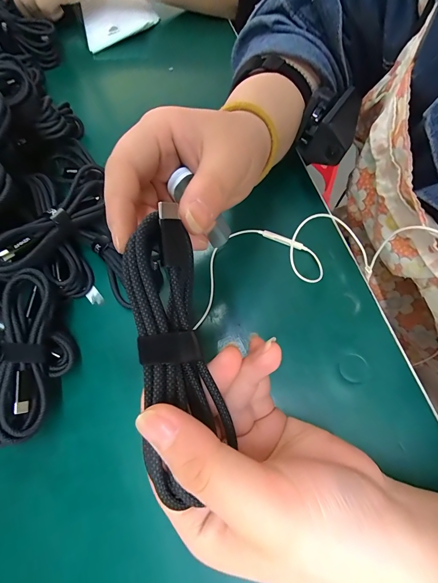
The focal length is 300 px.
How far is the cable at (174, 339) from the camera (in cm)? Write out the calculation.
Edges: (136, 228), (202, 507)
Real span ≈ 11.8 cm
Span in the image = √((202 − 136)² + (507 − 228)²) = 287 px
Distance from the camera = focal length × real span / span in the image = 300 × 11.8 / 287 = 12.3 cm
